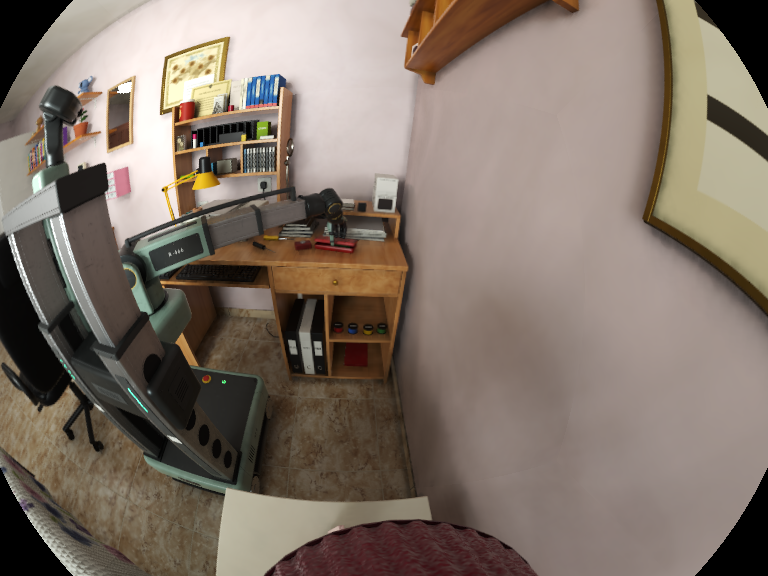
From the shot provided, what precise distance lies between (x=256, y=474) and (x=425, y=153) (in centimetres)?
157.6

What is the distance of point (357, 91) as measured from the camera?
3.427 ft

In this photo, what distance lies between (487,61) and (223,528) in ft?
3.823

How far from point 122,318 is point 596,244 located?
72.4 centimetres

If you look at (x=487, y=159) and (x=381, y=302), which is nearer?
(x=487, y=159)

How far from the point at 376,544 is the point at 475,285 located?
1.679 feet

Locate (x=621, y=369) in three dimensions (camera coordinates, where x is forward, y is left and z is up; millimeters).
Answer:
(177, -251, -86)

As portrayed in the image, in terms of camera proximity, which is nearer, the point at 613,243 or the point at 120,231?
the point at 613,243

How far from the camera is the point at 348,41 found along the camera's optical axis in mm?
874

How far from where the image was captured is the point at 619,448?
14.9 centimetres

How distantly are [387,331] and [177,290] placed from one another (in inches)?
37.65

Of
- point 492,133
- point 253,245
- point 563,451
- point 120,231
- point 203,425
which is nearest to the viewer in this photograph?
point 563,451

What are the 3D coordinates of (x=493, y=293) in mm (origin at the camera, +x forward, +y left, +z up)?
(468, -214, -11)

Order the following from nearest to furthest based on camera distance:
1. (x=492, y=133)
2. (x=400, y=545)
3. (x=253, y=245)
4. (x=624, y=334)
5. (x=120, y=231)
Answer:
(x=400, y=545), (x=624, y=334), (x=492, y=133), (x=253, y=245), (x=120, y=231)

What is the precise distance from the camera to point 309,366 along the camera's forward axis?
4.225 feet

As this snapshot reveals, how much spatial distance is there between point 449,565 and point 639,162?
0.370 m

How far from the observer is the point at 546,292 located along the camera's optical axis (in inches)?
12.50

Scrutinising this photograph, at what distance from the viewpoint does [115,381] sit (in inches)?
11.88

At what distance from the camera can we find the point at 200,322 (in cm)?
143.4

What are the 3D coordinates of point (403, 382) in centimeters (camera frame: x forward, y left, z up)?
(119.9, -9.6, -46.6)

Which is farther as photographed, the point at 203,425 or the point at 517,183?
the point at 203,425

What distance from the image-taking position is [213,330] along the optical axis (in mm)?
1543

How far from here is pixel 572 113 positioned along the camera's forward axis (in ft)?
0.729
